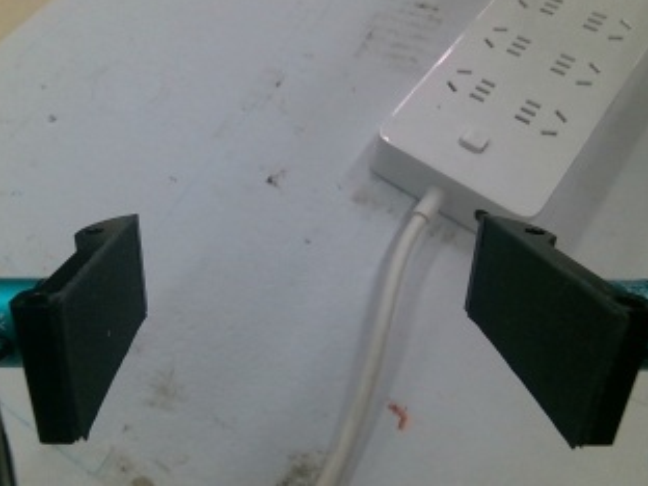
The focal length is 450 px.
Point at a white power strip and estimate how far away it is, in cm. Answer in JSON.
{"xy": [484, 136], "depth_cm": 22.4}
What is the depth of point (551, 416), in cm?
8.1
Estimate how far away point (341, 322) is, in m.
0.22
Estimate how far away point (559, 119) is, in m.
0.23
